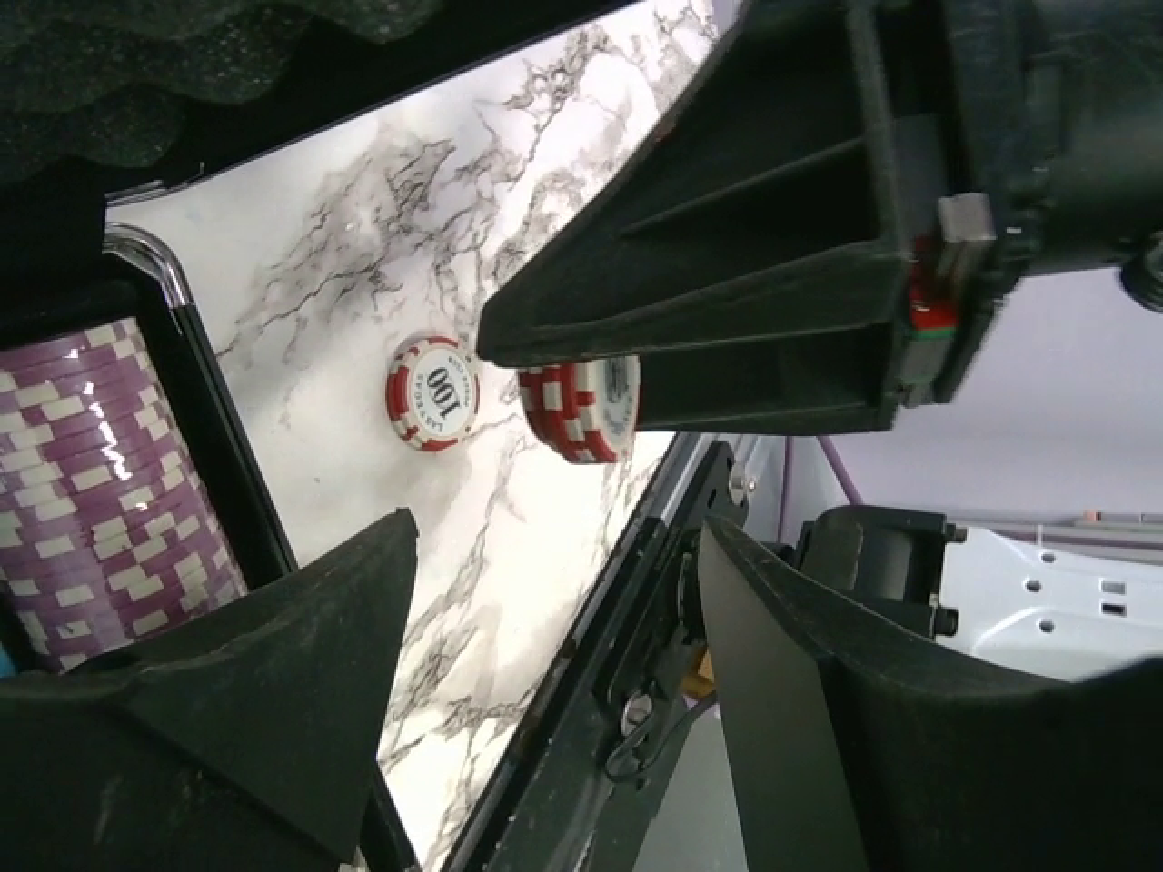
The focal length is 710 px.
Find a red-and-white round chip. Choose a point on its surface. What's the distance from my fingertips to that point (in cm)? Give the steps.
Where the fingertips would meet: pixel (555, 534), depth ~ 14.9 cm
Red-and-white round chip: pixel (433, 382), depth ~ 25.4 cm
Forward = object depth - fingertip depth = 25.4 - 14.9 = 10.5 cm
Right of the fingertips ~ -4.8 cm
Down from the fingertips ~ -4.1 cm
Straight-line distance = sqrt(forward**2 + right**2 + down**2) = sqrt(10.5**2 + (-4.8)**2 + (-4.1)**2) = 12.3 cm
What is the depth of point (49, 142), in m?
0.111
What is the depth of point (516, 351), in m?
0.141
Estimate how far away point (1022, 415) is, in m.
0.572
